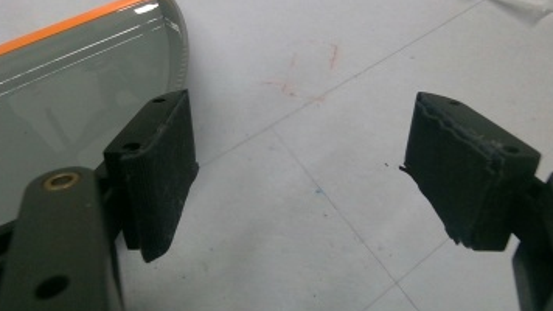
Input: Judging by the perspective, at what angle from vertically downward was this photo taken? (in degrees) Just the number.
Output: 27
